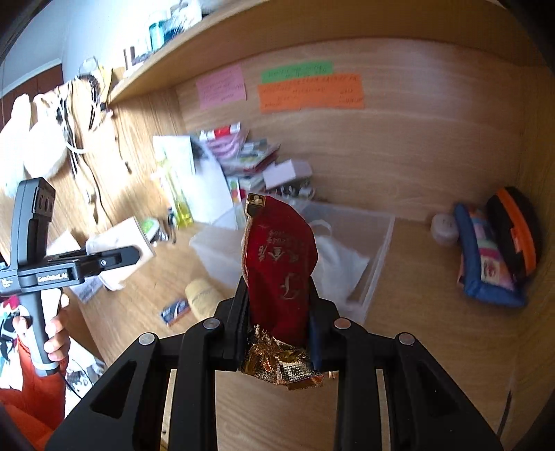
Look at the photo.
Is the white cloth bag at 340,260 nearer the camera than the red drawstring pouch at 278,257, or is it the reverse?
The red drawstring pouch, it seems.
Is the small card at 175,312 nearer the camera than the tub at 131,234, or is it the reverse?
The tub, it seems.
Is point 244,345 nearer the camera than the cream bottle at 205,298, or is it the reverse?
Point 244,345, it seems.
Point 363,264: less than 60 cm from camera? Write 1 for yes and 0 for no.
1
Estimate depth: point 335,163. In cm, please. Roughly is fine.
39 cm from the camera.
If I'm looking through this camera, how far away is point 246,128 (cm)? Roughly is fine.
It's roughly 44 cm from the lens.
